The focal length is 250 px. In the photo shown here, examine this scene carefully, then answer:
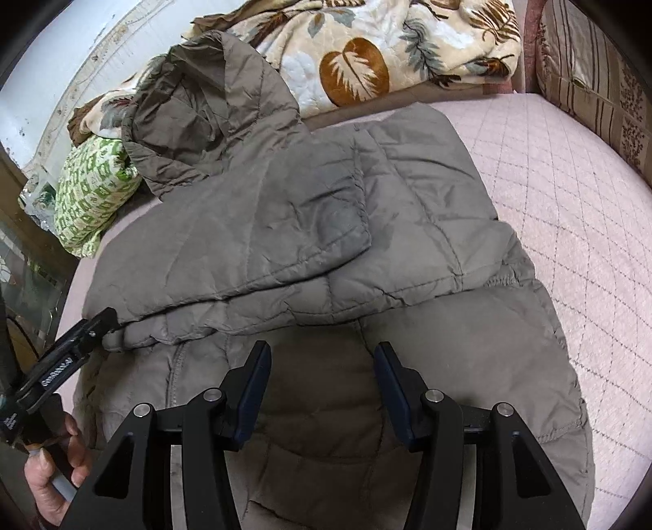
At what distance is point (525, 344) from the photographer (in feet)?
0.296

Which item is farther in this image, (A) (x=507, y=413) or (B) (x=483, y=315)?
(B) (x=483, y=315)

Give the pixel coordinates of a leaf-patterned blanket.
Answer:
(367, 53)

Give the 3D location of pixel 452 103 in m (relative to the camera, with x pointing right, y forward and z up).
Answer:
(0.222, 0.301, 0.302)

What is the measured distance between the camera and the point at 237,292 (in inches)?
5.91

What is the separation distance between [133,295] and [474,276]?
0.250 meters

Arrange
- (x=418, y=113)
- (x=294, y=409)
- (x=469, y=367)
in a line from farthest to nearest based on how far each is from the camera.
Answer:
(x=418, y=113), (x=294, y=409), (x=469, y=367)

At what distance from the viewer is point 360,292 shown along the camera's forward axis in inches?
5.16

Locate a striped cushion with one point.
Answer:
[591,69]

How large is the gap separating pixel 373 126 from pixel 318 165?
0.104m

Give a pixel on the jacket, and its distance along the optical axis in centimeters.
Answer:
(326,245), 13.2 centimeters

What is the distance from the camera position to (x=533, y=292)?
108 millimetres

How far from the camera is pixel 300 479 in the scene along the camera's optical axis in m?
0.098

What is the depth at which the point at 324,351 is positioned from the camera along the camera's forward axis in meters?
0.137

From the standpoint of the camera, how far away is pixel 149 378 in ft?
0.553

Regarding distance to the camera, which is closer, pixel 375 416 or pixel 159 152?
pixel 375 416

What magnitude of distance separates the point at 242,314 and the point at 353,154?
5.15 inches

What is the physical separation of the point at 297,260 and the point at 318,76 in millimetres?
356

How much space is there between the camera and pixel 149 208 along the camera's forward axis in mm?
468

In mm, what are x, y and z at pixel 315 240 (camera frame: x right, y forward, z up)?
(-3, 135, 22)
